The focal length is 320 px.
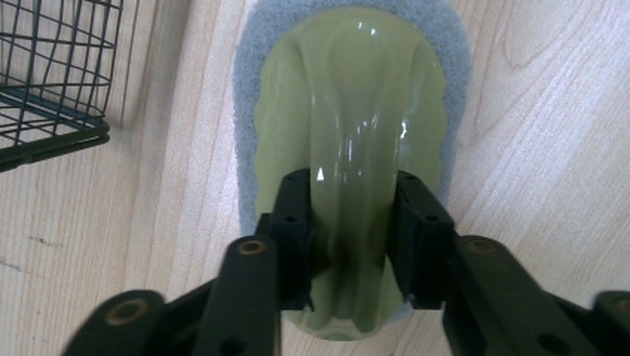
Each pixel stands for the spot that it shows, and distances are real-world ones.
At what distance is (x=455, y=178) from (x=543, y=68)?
0.05 meters

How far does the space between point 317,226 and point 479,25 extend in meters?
0.09

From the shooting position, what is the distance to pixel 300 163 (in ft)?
0.32

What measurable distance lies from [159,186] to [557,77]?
0.17 meters

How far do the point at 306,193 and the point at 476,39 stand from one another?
83mm

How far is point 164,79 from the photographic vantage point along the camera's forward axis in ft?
0.42

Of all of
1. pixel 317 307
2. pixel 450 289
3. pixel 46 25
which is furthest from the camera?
pixel 46 25

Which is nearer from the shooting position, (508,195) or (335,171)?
(335,171)

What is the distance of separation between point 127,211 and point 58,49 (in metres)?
0.07

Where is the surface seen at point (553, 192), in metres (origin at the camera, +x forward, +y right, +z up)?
(0.134, 0.099, -0.006)

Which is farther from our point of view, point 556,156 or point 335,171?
point 556,156

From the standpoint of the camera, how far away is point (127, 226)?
0.15 meters

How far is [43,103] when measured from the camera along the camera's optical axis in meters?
0.13

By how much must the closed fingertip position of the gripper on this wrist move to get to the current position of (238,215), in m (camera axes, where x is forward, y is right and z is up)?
(0.032, -0.044, -0.010)

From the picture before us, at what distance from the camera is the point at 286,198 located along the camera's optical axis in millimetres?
85

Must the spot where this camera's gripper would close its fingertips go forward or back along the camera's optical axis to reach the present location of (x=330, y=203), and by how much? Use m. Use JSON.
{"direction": "back", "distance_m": 0.030}

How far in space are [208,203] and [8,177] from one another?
93 millimetres

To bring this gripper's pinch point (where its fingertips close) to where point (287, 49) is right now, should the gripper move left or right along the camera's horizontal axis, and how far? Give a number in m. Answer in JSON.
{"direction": "left", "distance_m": 0.017}

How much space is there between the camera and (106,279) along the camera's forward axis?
0.16 meters

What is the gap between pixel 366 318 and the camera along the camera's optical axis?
91mm

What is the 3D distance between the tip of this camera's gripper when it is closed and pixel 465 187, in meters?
0.06

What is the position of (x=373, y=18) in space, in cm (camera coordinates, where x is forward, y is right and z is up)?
(8.0, 1.5, 4.0)

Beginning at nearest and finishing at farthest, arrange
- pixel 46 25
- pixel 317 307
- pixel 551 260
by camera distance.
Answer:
1. pixel 317 307
2. pixel 46 25
3. pixel 551 260

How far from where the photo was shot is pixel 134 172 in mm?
142

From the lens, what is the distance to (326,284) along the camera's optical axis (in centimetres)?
8.9

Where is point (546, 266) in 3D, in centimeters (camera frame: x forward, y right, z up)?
(14.5, 10.4, -4.0)

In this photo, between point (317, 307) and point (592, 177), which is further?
point (592, 177)
